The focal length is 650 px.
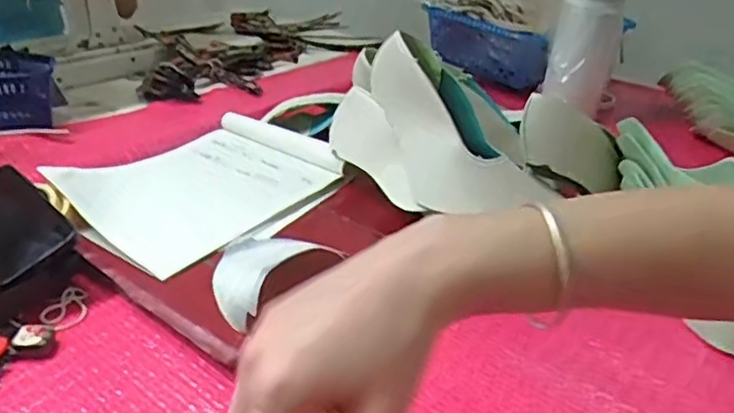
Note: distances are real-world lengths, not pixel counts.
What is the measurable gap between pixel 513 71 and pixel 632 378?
0.741 metres

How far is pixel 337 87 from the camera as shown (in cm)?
104.1

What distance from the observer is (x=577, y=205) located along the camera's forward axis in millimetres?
282

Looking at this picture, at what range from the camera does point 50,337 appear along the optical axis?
1.668ft

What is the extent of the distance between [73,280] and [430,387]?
1.077ft

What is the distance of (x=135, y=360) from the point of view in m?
0.506

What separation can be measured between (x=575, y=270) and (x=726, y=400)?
1.069ft

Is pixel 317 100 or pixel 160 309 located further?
pixel 317 100

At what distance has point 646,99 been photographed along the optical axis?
1170 millimetres

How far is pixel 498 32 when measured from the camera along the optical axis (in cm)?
111.1

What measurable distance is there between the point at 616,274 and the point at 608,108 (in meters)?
0.976

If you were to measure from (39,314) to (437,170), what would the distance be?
0.371 meters

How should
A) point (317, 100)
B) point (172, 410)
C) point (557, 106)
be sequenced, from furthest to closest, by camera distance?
point (317, 100) → point (557, 106) → point (172, 410)

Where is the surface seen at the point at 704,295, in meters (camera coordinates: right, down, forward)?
(0.148, 0.039, 0.285)

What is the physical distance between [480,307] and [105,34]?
963 millimetres

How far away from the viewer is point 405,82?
0.656 m

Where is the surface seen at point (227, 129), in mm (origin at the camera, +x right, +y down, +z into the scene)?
(-177, -98, 833)

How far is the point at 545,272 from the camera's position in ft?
0.860

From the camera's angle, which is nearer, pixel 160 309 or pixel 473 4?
pixel 160 309

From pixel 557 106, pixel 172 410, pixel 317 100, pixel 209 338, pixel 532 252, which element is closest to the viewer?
pixel 532 252

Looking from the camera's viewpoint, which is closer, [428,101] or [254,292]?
[254,292]

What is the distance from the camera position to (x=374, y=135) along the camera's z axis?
699 mm

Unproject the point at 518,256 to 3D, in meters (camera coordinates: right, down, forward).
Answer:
(0.060, 0.020, 0.261)
